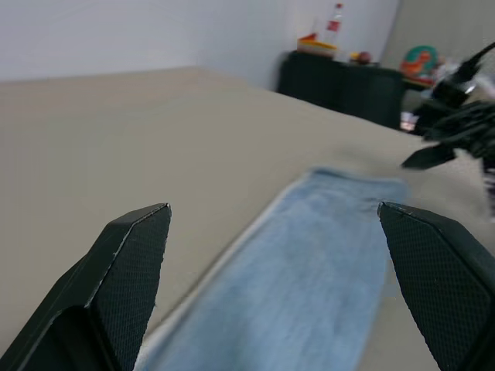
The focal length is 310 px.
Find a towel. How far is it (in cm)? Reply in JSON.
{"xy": [291, 304], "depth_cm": 19.9}
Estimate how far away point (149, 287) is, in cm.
8.4
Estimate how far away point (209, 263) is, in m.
0.230
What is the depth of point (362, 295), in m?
0.218
